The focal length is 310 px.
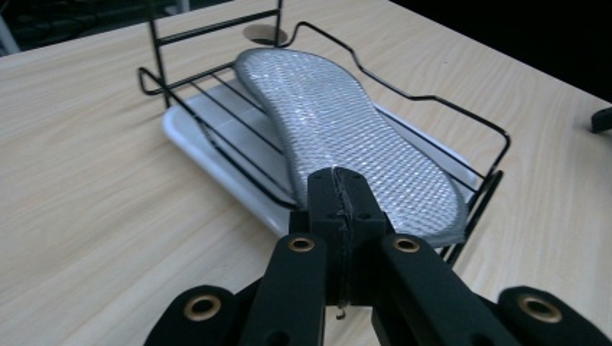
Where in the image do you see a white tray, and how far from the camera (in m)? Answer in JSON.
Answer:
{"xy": [202, 137], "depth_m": 0.210}

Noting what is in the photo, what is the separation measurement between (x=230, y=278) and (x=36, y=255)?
9.7 centimetres

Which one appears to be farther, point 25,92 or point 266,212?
point 25,92

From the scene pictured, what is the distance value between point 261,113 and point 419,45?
0.859 ft

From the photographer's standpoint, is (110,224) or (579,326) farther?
(110,224)

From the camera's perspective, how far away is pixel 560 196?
25.7 centimetres

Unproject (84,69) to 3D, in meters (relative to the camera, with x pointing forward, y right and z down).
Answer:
(0.258, -0.184, -0.086)

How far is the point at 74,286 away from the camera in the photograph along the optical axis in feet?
0.495

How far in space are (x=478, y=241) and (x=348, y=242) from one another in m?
0.170

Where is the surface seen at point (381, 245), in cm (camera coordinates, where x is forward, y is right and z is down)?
(7.3, 1.8, 1.7)

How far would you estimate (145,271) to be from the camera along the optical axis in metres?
0.161

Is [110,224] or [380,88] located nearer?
[110,224]

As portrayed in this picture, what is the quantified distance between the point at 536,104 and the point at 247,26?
1.115 feet

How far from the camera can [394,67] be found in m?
0.351

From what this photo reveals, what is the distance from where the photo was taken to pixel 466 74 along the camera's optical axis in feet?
1.212

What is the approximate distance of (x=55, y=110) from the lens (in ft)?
0.730

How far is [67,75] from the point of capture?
0.816ft

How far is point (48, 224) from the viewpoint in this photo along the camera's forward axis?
168 mm
